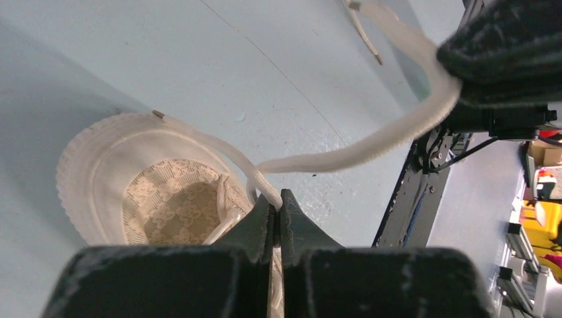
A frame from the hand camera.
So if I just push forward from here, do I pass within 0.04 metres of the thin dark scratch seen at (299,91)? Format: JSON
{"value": false}
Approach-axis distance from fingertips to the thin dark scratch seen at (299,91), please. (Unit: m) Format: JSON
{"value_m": 0.16}
